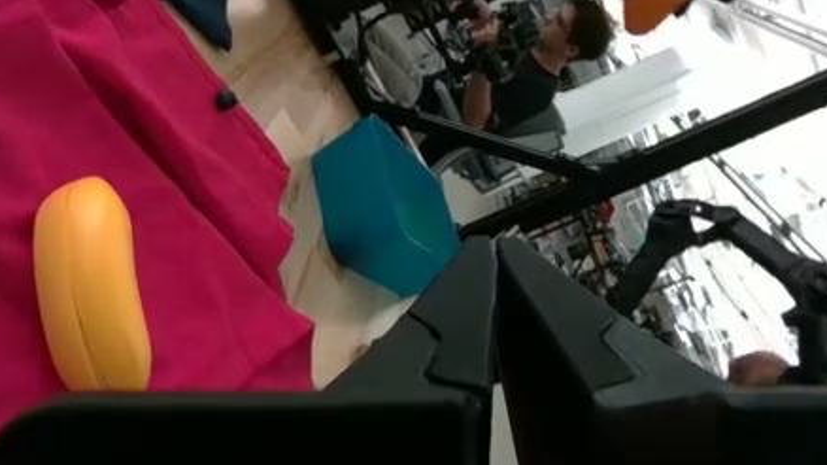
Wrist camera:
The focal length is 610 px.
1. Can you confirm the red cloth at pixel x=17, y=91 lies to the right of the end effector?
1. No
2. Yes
1
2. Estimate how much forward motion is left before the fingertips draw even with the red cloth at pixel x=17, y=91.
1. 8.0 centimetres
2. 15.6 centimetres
2
